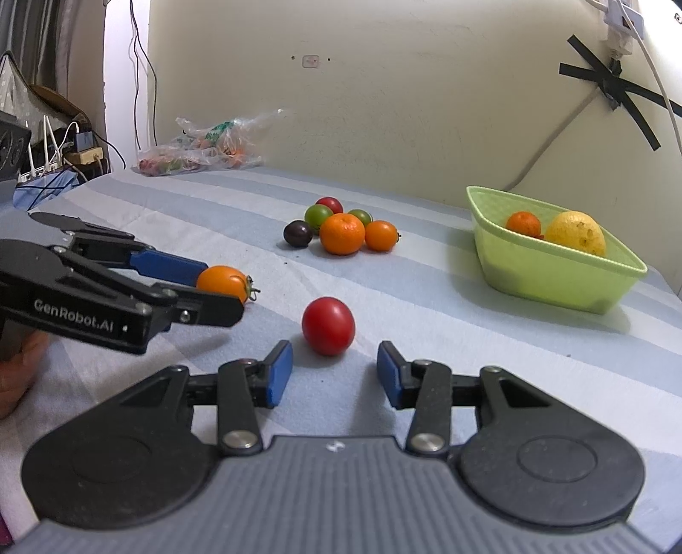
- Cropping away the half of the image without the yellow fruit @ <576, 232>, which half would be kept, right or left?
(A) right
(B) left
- (A)
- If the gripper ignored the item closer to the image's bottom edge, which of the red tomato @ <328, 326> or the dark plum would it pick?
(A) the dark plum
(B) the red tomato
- (A)
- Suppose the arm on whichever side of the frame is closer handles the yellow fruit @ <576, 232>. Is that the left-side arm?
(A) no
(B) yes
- (A)
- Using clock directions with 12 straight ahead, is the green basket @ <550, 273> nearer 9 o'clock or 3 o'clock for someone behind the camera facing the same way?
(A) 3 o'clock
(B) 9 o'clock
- (A)
